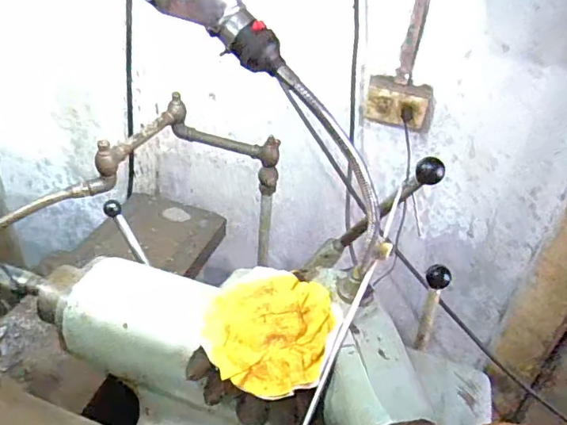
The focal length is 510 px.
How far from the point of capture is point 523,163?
1017 millimetres

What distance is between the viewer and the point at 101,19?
4.042ft

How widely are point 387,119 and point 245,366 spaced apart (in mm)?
646

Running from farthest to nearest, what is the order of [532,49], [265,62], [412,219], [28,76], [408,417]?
[28,76] > [412,219] > [532,49] > [408,417] > [265,62]

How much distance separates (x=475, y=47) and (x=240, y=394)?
73.9cm

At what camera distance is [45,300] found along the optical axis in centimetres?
62.9

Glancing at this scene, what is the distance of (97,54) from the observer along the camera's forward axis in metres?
1.279

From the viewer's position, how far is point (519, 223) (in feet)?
3.616

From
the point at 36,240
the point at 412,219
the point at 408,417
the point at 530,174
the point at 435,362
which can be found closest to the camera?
the point at 408,417

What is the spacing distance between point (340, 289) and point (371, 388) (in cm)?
12.4

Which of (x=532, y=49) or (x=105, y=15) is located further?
(x=105, y=15)

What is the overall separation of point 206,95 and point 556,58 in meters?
0.733

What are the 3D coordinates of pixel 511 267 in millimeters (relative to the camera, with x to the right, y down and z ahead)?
(520, 126, 1164)

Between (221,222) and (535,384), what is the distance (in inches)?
34.64

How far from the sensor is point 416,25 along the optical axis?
3.048ft

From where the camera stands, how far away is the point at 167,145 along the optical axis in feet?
4.253

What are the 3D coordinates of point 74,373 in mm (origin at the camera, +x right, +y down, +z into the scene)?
(-298, 229, 728)

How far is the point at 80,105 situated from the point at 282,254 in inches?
25.70

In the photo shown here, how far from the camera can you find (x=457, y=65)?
3.126 feet

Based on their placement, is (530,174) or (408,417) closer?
(408,417)

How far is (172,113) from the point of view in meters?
0.771

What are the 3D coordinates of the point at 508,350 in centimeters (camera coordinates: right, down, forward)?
(55.5, 34.2, 126.0)

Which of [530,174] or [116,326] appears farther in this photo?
[530,174]
